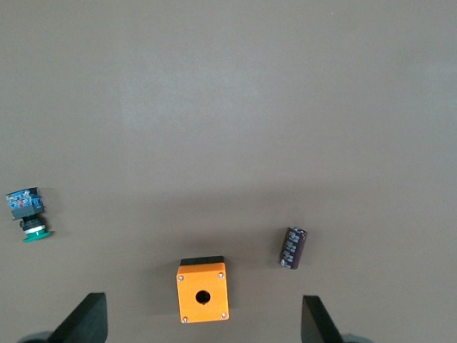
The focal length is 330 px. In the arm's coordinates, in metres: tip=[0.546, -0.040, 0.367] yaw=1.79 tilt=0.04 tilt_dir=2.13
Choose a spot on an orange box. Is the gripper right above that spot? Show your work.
Orange box: pixel (203, 275)
Going straight down, the gripper lands at: (211, 196)
Gap right in the image ≈ -0.014 m
Gap up in the image ≈ -0.108 m
Image right, in the arm's axes = (cos(yaw), sin(yaw)) = (cos(1.79), sin(1.79)) = (-0.217, 0.976)
Image up, in the arm's axes = (-sin(yaw), cos(yaw)) = (-0.976, -0.217)
Move = gap right × image right + gap up × image up = -0.014 × (-0.217, 0.976) + (-0.108) × (-0.976, -0.217) = (0.108, 0.010) m
Goal = tip + move = (0.546, -0.040) + (0.108, 0.010) = (0.654, -0.030) m
Length of the move = √(0.108² + 0.010²) = 0.108 m
Lined up (within 0.02 m)? 0.108 ≥ 0.02, so no
